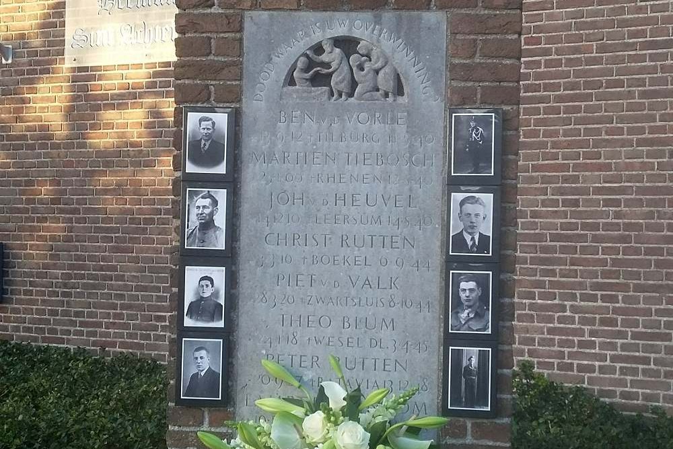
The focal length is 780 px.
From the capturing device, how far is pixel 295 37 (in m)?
3.32

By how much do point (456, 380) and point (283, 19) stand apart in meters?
1.70

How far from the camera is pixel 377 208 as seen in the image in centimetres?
330

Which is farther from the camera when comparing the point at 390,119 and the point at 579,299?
the point at 579,299

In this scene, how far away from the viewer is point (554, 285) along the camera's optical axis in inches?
229

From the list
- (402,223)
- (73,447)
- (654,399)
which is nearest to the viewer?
(402,223)

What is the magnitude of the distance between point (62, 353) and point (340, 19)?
4384 millimetres

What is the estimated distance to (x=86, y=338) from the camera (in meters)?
6.66

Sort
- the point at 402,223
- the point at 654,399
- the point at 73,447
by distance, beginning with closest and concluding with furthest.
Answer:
the point at 402,223 → the point at 73,447 → the point at 654,399

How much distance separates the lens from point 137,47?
6488 millimetres

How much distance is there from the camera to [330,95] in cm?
332

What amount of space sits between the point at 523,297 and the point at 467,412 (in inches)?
111

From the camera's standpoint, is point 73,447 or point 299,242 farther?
point 73,447

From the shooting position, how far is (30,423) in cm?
471

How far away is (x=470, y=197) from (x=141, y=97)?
13.1 ft

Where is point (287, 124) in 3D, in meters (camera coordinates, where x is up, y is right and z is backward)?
(0.43, -0.21, -3.33)

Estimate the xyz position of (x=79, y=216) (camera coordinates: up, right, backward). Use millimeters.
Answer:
(69, -2206, -6672)

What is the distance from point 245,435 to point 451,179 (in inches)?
51.8

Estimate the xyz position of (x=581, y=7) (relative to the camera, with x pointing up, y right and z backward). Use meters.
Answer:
(1.62, 1.83, -5.81)

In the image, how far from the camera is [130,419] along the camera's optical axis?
192 inches

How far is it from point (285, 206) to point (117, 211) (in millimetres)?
3593

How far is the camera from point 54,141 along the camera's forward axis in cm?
679

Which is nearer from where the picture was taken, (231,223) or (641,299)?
(231,223)
